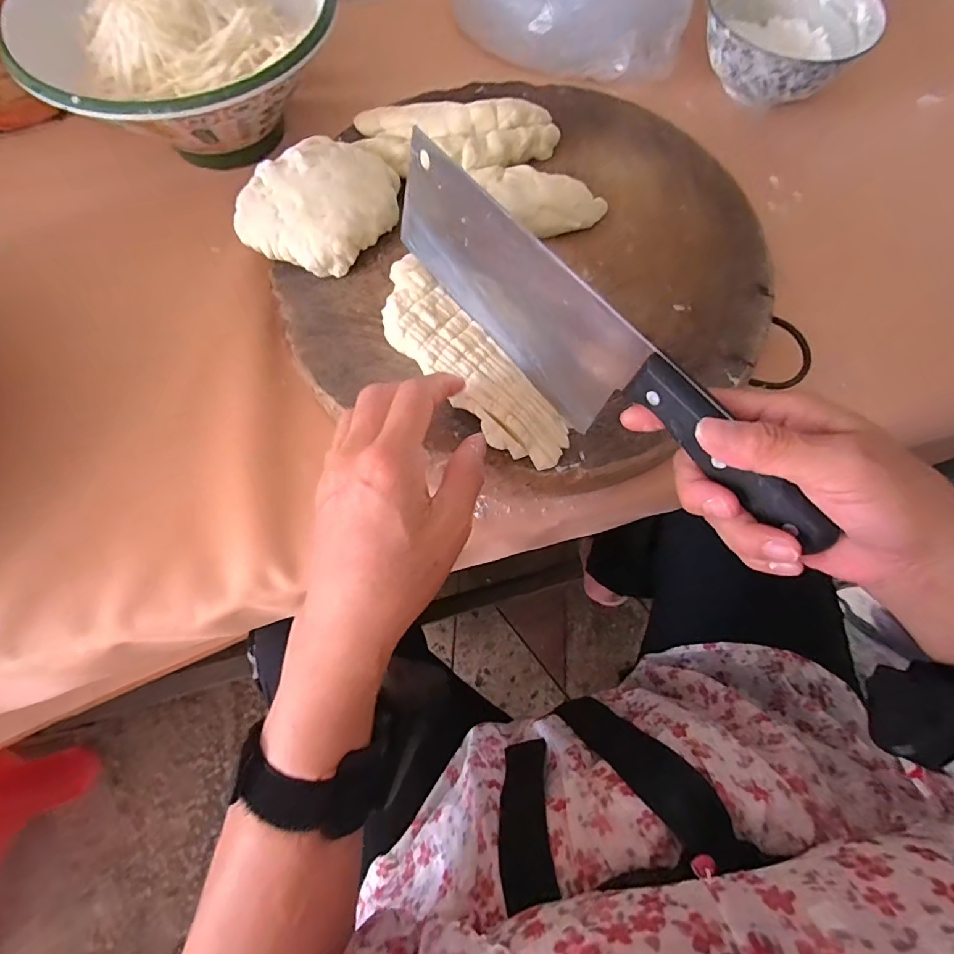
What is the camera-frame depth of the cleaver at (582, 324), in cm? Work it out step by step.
Opposite edges: (407, 174), (821, 552)
Actual size across the view: about 30.1 cm
Size in the image = sqrt((821 - 407)^2 + (552 - 174)^2) = 561 px
Focal length: about 490 px
Distance from the camera = focal length * actual size / size in the image = 490 * 30.1 / 561 = 26.3 cm
